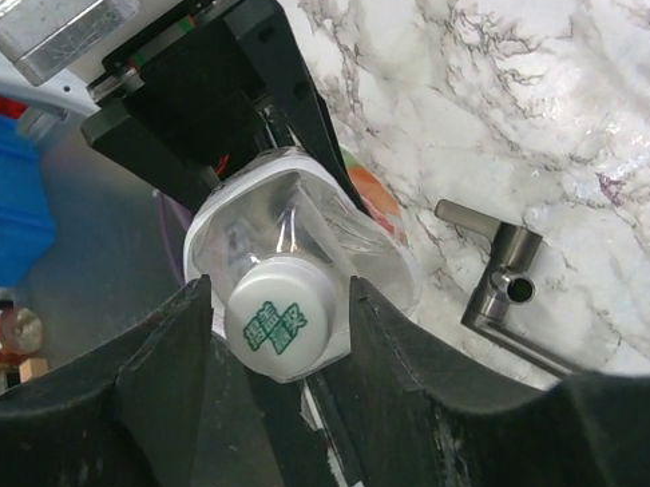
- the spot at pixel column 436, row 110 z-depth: 46 centimeters
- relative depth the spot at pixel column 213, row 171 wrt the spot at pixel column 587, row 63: -14 centimeters
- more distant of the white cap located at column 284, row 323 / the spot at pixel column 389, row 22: the spot at pixel column 389, row 22
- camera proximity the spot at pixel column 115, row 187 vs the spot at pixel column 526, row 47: the spot at pixel column 526, row 47
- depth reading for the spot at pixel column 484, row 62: 44 centimeters
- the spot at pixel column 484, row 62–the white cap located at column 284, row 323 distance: 38 centimeters
